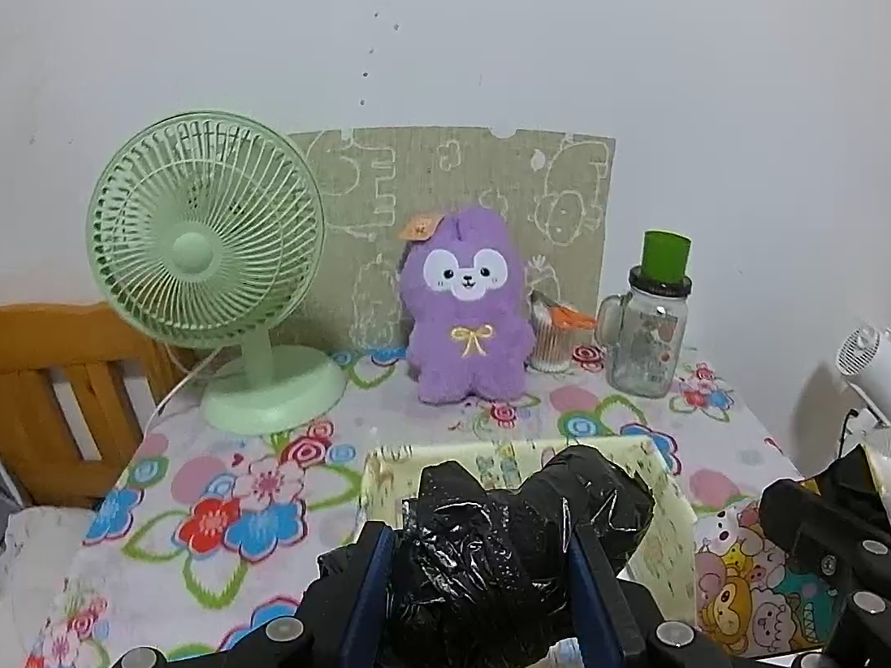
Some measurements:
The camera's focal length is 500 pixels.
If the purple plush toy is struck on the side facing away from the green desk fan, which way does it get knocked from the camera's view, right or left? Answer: Left.
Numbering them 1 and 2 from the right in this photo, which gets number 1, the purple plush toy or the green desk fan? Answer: The purple plush toy.
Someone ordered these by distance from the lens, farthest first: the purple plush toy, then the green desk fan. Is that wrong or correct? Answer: Correct.
